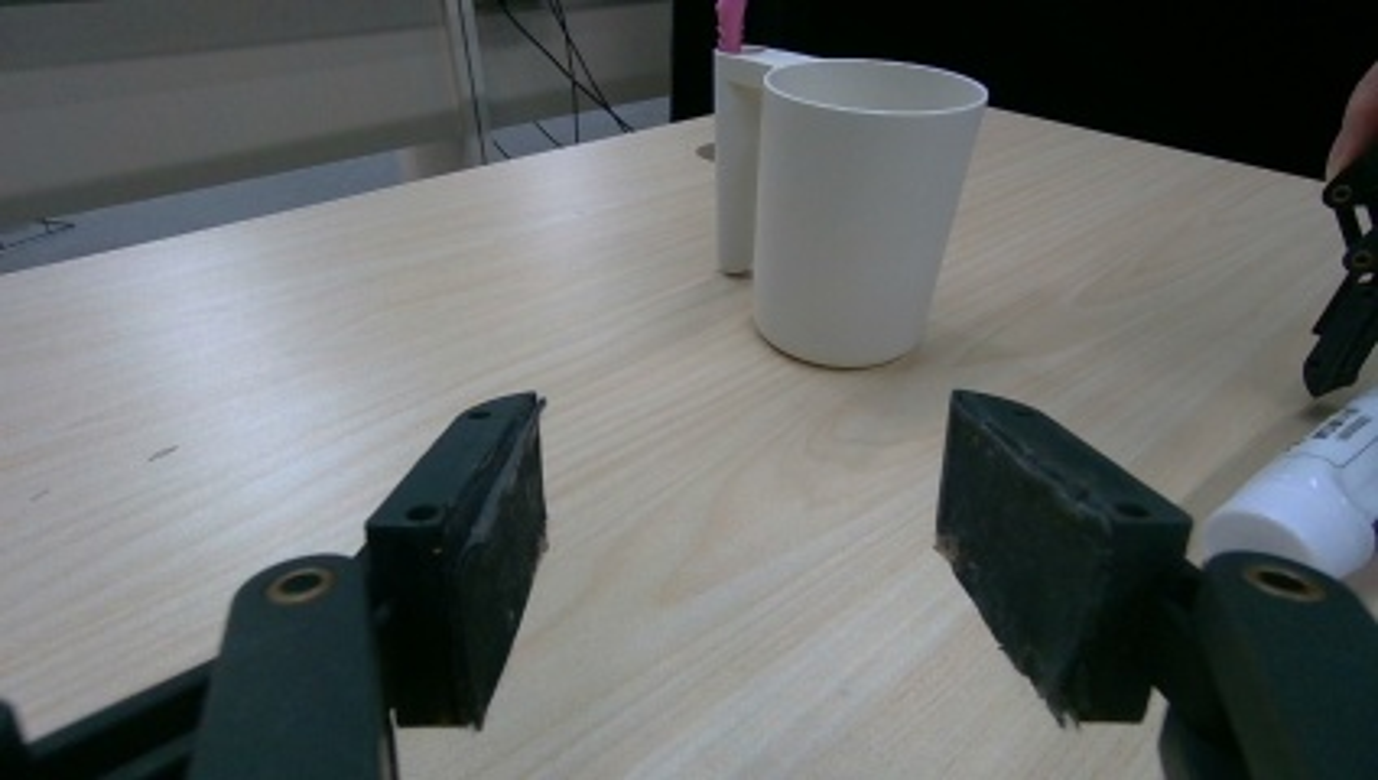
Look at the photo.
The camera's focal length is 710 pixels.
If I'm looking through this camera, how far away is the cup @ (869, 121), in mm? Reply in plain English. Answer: The range from the camera to the cup @ (869, 121) is 214 mm.
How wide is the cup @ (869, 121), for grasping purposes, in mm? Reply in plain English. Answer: For the cup @ (869, 121), the width is 71 mm.
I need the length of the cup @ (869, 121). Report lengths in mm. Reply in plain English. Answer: The real-world length of the cup @ (869, 121) comes to approximately 117 mm.
